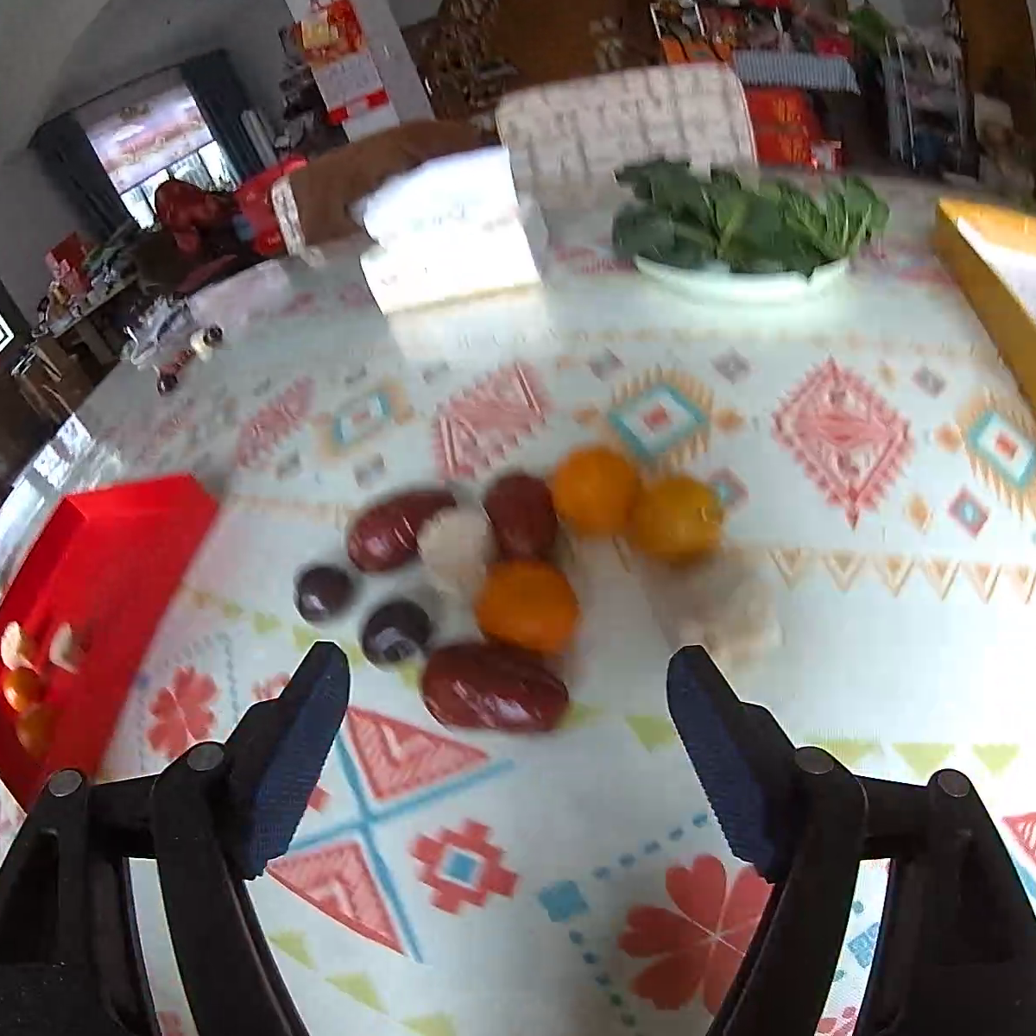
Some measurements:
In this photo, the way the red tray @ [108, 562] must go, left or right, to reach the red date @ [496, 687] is right.
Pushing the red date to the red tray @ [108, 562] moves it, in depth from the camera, farther
